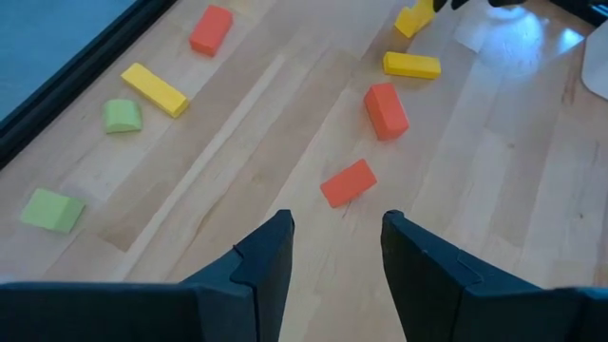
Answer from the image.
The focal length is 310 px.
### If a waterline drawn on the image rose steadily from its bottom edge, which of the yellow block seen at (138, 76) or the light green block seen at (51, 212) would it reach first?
the light green block

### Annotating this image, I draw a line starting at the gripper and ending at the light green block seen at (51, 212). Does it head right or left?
left

